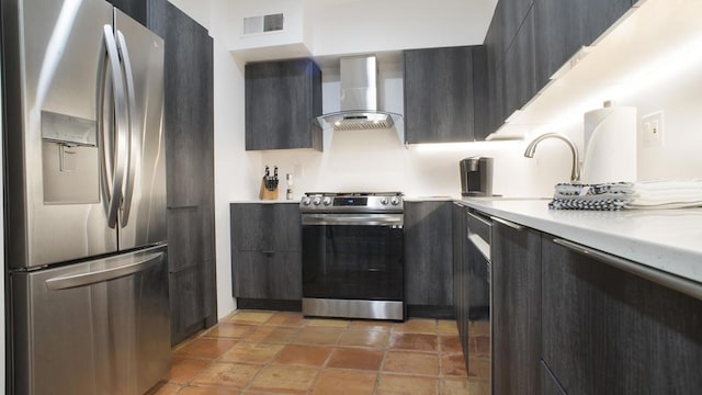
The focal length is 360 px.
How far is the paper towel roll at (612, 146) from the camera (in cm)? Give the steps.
Edge pixels: (608, 100), (608, 182)
Real span ≈ 31.4 cm
Apparent span = 182 − 100 = 82 px
Depth = focal length × real span / apparent span = 360 × 31.4 / 82 = 137.9 cm
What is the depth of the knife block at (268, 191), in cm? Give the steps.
Edge pixels: (268, 176), (268, 200)
Real span ≈ 22.9 cm
Apparent span = 200 − 176 = 24 px
Depth = focal length × real span / apparent span = 360 × 22.9 / 24 = 343.5 cm
